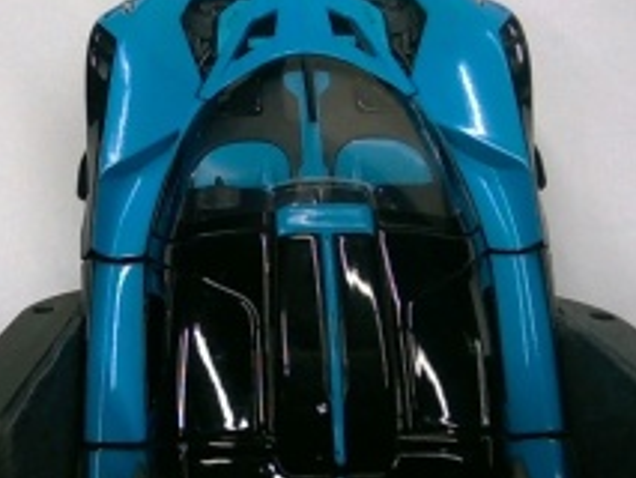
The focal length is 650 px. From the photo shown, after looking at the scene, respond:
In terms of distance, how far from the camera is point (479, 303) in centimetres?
8.2

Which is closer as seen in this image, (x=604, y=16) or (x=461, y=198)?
(x=461, y=198)

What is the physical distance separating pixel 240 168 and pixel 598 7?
91 millimetres

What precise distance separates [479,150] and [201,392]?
0.153 ft

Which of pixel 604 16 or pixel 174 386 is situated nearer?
pixel 174 386

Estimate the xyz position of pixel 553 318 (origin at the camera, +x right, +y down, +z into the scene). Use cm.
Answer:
(2.9, 1.0, 8.4)

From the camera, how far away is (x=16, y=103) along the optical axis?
117mm

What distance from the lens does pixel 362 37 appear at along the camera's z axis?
3.62 inches

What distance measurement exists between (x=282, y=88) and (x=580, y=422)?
56mm

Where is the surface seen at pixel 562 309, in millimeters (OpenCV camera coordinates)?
(32, 9, 89)

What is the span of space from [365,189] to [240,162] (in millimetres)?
16

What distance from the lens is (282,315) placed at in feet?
0.25

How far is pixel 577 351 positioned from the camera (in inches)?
3.22

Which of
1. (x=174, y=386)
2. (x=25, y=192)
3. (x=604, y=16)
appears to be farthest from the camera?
(x=604, y=16)

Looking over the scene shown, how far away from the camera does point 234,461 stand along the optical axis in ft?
0.24

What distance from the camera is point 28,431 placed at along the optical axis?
0.206ft

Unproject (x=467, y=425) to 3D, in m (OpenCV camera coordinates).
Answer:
(0.017, 0.022, 0.077)

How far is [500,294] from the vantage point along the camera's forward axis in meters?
0.08

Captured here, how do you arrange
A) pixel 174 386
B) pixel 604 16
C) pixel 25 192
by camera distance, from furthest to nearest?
pixel 604 16, pixel 25 192, pixel 174 386

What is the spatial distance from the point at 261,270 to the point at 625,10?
3.99 inches

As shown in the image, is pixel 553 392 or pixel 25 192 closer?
pixel 553 392

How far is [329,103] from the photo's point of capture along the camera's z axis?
87 mm
